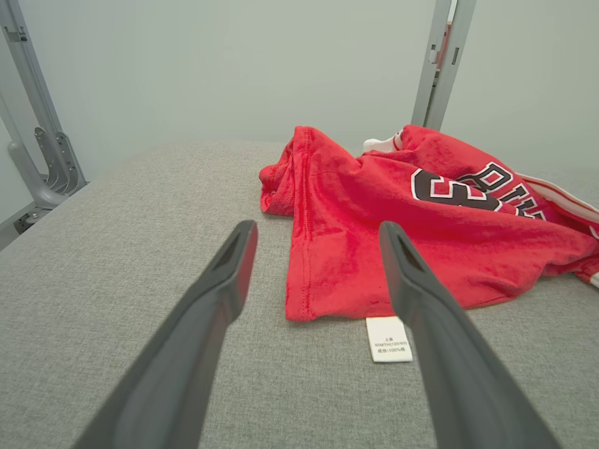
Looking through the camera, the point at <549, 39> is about 24.0 inches away.
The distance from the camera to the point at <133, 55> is 29.3 inches.
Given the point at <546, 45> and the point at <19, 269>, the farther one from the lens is the point at <546, 45>.
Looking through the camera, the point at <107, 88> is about 31.6 inches away.
